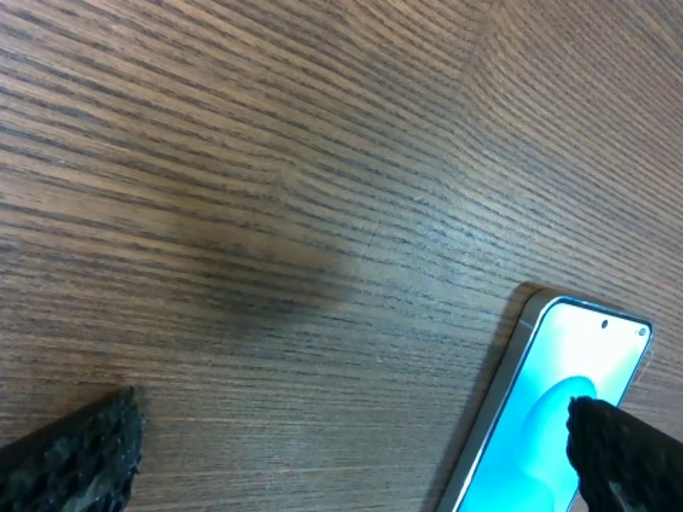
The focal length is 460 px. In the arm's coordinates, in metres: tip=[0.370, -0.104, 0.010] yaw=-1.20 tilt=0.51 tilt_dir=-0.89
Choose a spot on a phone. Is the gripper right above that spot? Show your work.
Phone: pixel (578, 347)
Where the gripper would land: (312, 364)
Error right in the picture ≈ 0.093 m
Error up in the picture ≈ -0.015 m (measured in the arm's xy plane; from this camera angle, the point appears above the landing spot)
Picture right, in the arm's axes = (cos(yaw), sin(yaw)) = (cos(-1.20), sin(-1.20)) = (0.362, -0.932)
Picture up, in the arm's axes = (-sin(yaw), cos(yaw)) = (0.932, 0.362)
Move = error right · picture right + error up · picture up = 0.093 · (0.362, -0.932) + (-0.015) · (0.932, 0.362) = (0.020, -0.092) m
Target = tip + move = (0.370, -0.104) + (0.020, -0.092) = (0.390, -0.196) m
Length of the move = √(0.020² + (-0.092)²) = 0.094 m
Lined up (within 0.02 m)? 0.094 ≥ 0.02, so no
